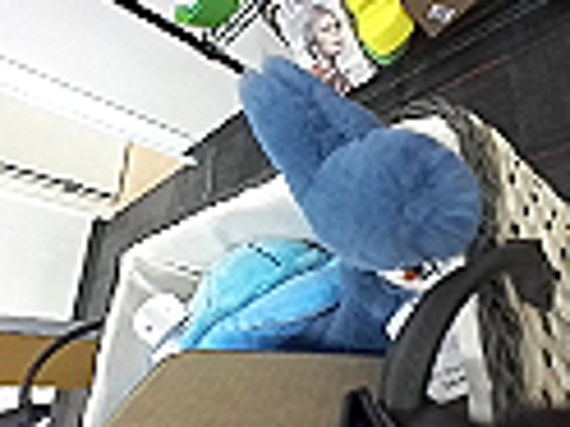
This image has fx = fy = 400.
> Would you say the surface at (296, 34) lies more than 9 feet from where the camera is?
no
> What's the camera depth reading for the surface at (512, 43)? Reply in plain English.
Around 3.2 feet.
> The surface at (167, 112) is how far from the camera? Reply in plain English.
Estimated at 6.3 feet.
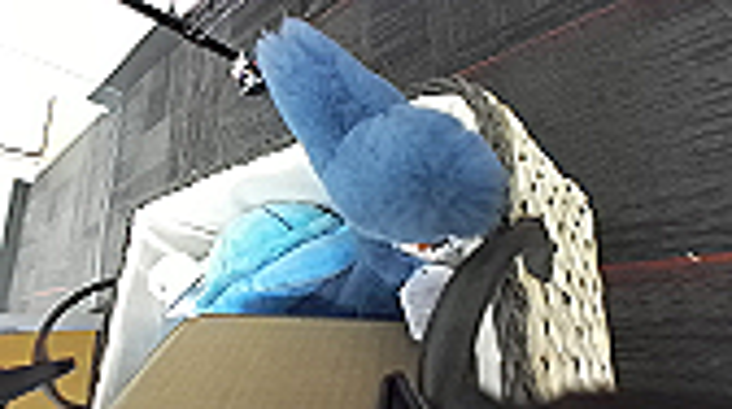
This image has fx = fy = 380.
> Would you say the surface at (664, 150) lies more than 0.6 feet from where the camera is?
yes
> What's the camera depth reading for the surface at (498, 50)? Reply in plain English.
Around 1.9 feet.
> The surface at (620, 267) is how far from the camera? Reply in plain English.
Estimated at 1.4 feet.
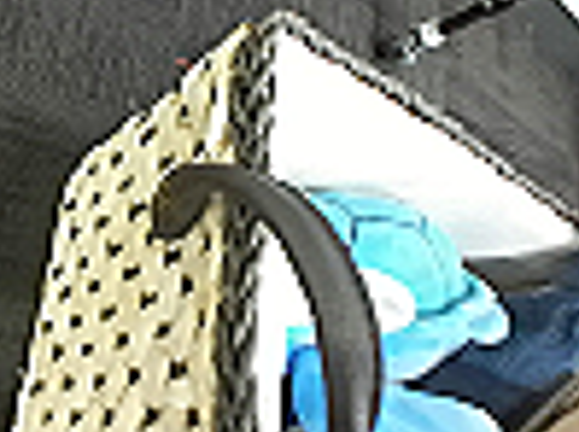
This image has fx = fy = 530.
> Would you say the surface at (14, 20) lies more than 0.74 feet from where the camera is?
yes
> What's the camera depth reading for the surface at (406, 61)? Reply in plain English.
Around 3.2 feet.
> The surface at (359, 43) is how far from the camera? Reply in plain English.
Estimated at 3.1 feet.
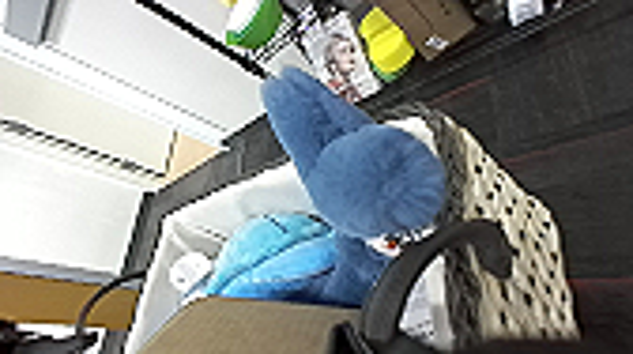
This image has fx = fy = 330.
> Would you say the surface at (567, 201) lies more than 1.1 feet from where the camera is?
yes
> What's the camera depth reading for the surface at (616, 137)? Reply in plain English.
Around 2.4 feet.
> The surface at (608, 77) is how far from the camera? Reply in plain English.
Estimated at 2.6 feet.
